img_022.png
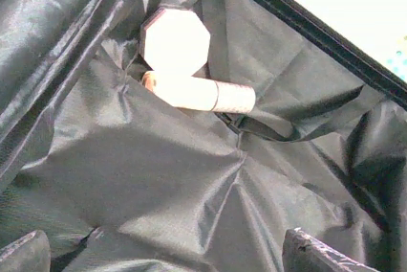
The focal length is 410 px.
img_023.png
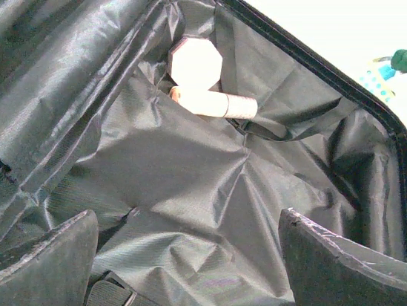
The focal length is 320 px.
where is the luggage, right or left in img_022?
left
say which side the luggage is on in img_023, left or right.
left
